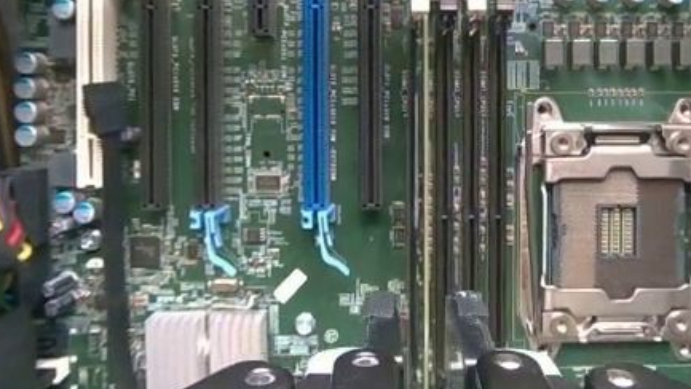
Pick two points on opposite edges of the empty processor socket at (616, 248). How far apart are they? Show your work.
Real size ≈ 8.4 cm
Endpoints: (616, 341), (618, 122)
Size in the image = √((618 − 616)² + (341 − 122)²) = 219 px
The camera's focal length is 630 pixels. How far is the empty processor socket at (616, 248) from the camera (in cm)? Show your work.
Distance = focal length × real size ÷ size in the image = 630 × 8.4 ÷ 219 = 24.2 cm
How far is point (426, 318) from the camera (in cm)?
23.6
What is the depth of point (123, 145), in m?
0.23
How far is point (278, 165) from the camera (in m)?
0.24
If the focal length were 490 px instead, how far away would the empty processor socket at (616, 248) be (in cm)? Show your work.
Distance = focal length × real size ÷ size in the image = 490 × 8.4 ÷ 219 = 18.8 cm
